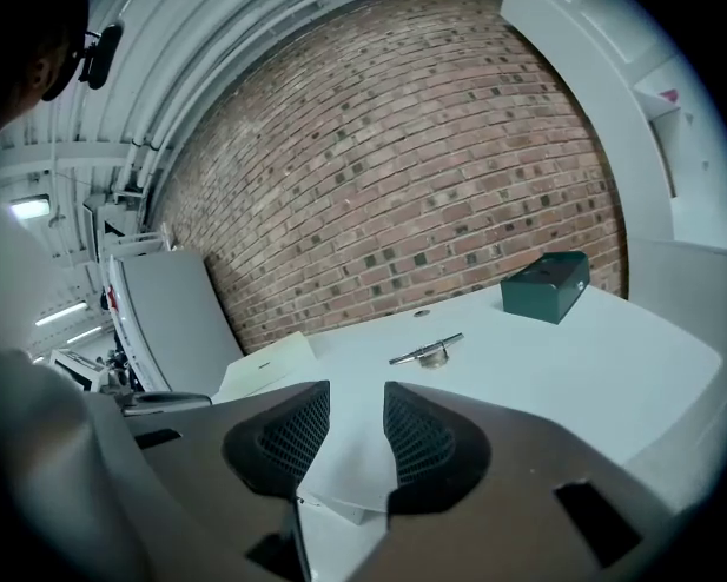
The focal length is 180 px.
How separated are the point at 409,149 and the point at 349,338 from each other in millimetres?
740

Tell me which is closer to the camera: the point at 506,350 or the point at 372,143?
the point at 506,350

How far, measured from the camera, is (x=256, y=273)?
88.0 cm

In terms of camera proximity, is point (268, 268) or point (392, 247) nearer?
point (392, 247)

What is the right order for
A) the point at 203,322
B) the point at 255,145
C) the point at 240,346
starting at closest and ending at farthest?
the point at 255,145 < the point at 203,322 < the point at 240,346

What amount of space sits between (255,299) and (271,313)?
0.454 feet

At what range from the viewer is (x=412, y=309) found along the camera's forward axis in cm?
67.9

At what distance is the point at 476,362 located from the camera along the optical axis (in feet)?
0.91

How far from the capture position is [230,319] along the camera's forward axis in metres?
1.05

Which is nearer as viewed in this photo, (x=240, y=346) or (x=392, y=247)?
(x=392, y=247)

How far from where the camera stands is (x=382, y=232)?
0.66m

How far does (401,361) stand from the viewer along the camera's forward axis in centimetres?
37.6

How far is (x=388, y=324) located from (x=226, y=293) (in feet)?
3.50

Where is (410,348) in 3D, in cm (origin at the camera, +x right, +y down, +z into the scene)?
(11.7, 14.1, 42.0)

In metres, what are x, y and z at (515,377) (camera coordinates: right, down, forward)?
(0.230, 0.129, 0.205)

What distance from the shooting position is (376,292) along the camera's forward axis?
0.72 meters

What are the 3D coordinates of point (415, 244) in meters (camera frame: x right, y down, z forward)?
(0.193, -0.173, 0.637)

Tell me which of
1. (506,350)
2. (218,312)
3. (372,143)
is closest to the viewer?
(506,350)

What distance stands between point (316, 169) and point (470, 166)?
60.5 cm

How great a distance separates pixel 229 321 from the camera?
41.90 inches

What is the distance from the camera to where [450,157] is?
0.52 m

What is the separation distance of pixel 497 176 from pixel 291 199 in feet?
2.75

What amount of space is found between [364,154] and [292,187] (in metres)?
0.35
